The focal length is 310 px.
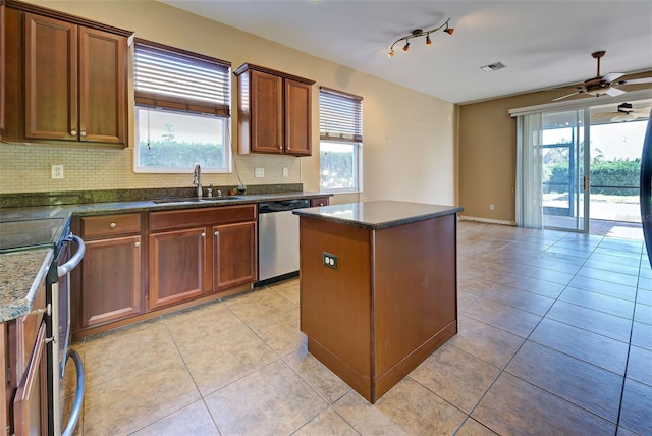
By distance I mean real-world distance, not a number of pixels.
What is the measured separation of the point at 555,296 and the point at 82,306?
398 cm

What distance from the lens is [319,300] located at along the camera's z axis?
1.93m

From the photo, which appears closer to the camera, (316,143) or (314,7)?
(314,7)

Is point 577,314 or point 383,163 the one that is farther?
point 383,163

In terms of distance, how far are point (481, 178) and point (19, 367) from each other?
25.7ft

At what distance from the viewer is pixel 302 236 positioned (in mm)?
2020

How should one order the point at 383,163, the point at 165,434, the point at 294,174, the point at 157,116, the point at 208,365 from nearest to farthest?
the point at 165,434
the point at 208,365
the point at 157,116
the point at 294,174
the point at 383,163

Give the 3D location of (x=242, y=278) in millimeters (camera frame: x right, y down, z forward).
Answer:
(-818, 598, 3008)

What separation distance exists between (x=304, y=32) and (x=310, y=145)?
1293 millimetres

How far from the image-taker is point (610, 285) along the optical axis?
3.15m

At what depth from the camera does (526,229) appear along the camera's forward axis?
619 centimetres

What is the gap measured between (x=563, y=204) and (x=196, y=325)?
681 cm

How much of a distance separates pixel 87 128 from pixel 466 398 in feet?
10.2

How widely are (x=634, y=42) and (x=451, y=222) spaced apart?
431 centimetres

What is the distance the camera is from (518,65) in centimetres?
477

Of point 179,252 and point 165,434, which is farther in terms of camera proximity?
point 179,252

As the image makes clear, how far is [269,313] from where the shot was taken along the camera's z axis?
264 centimetres

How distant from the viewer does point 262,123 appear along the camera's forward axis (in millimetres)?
3318

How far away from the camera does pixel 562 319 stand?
8.07 feet

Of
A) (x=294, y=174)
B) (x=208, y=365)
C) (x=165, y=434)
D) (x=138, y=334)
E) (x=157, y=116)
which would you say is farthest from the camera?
(x=294, y=174)

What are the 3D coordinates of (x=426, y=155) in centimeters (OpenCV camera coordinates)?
(210, -131, 638)

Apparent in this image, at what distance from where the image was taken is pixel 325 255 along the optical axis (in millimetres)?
1835

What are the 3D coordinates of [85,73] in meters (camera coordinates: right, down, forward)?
(-1.79, -1.07, 2.27)
